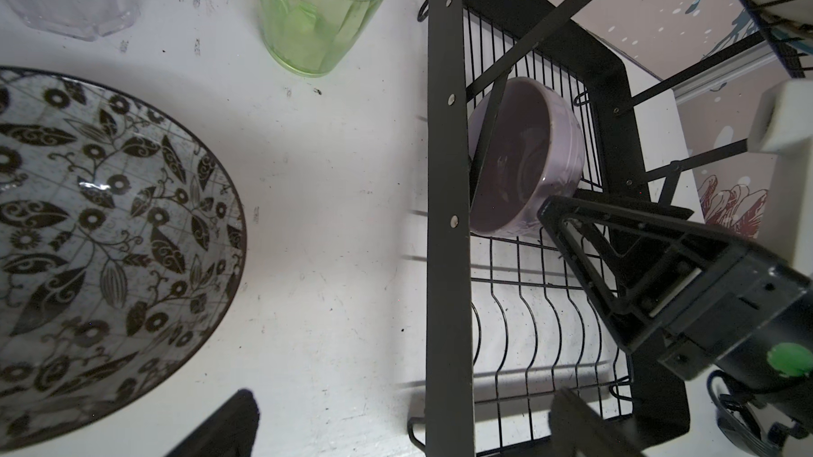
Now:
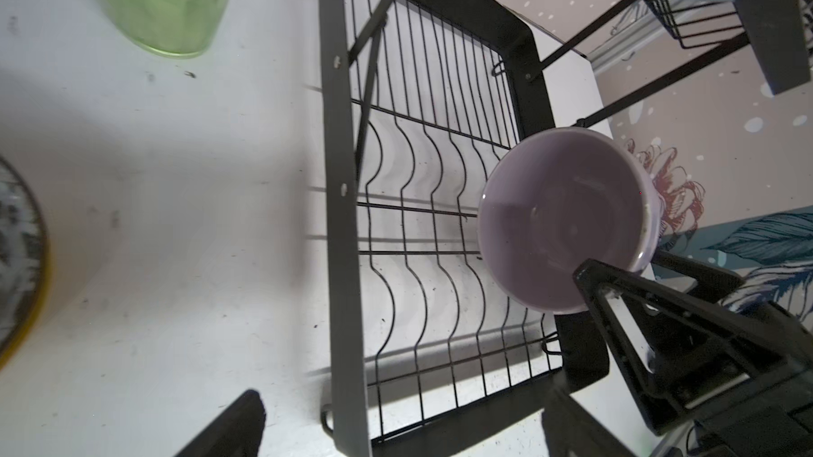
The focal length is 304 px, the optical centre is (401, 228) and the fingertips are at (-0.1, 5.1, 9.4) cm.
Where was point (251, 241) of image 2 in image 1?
[356, 246]
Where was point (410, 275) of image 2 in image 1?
[494, 303]
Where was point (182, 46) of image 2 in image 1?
[314, 66]
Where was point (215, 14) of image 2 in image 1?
[344, 41]
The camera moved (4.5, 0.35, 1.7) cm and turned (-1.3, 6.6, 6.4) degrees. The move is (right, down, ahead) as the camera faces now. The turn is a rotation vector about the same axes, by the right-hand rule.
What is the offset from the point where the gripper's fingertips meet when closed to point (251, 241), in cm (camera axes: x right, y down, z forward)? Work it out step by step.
Same point in image 1: (356, 246)
Lens distortion: small
Without the rotation = (356, 246) rotated by (1.3, -6.6, -6.4) degrees = (322, 246)
Parallax in x = 322 - 251 = 71 px
Pixels from centre = 322 - 401 = -79 px
Depth = (focal length * move right - pixels from centre * move ahead) / parallax = (304 * 4.5 - (-79) * 1.7) / 71 = (1368 - (-134.3)) / 71 = 1502.3 / 71 = 21.2 cm
Right of the camera = (x - centre x) * depth / focal length = (251 - 401) * 21.2 / 304 = -10.5 cm
Down from the camera = (y - centre y) * depth / focal length = (241 - 228) * 21.2 / 304 = 0.9 cm
Offset = (right, down, depth) - fingertips = (-10.5, 0.9, 21.2) - (-0.1, 5.1, 9.4) = (-10.4, -4.2, 11.8) cm
Would closing now pinch that exact spot? no
